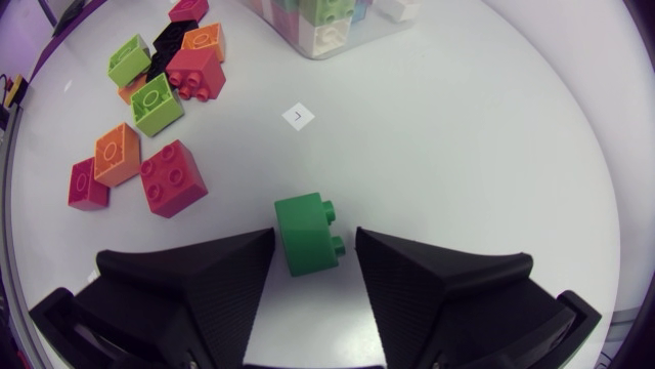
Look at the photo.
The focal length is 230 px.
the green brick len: 3.1 cm
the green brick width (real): 1.9 cm
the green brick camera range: 8.9 cm
